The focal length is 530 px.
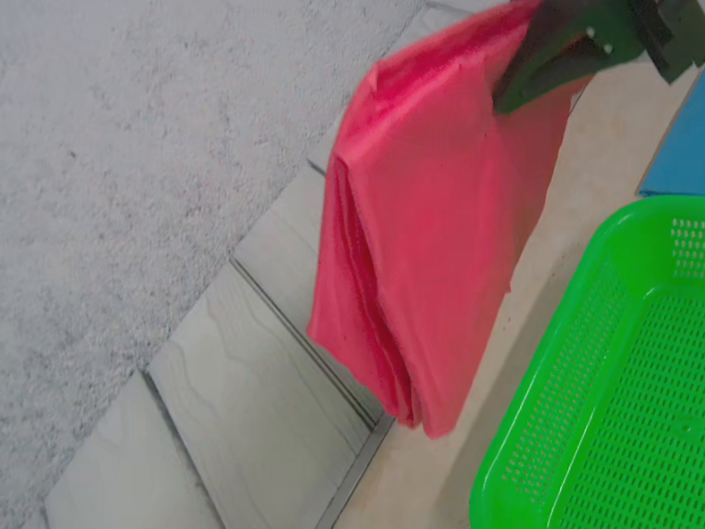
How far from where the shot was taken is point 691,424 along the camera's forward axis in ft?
1.33

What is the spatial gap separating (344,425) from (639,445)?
34.2cm

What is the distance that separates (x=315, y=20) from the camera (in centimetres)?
58.6

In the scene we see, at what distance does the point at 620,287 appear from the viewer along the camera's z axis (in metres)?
0.50

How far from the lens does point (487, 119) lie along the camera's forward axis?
248 mm

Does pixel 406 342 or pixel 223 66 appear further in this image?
pixel 223 66

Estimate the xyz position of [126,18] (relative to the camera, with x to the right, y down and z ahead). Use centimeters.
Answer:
(-15.4, -16.4, 50.1)

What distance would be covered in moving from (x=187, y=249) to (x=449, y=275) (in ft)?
1.12

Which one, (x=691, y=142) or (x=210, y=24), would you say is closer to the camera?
(x=210, y=24)

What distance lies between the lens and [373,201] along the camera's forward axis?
0.661 ft

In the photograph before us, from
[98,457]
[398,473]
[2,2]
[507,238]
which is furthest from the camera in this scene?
[398,473]

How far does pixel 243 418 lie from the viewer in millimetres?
568

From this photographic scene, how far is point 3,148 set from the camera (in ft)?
1.53

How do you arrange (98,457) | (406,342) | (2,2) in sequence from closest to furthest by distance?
1. (406,342)
2. (2,2)
3. (98,457)

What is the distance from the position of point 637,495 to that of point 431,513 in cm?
21.7

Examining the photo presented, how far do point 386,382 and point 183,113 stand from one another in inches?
14.03

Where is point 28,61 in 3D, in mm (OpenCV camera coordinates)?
(-203, -121, 472)

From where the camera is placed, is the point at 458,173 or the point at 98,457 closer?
the point at 458,173

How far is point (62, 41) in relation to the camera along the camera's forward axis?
0.48 meters

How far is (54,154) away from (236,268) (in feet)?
0.49

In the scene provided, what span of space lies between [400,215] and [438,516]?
1.340 ft

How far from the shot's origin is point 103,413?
1.683 feet

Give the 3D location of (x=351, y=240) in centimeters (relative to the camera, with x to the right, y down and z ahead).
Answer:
(0.2, -0.7, 21.3)
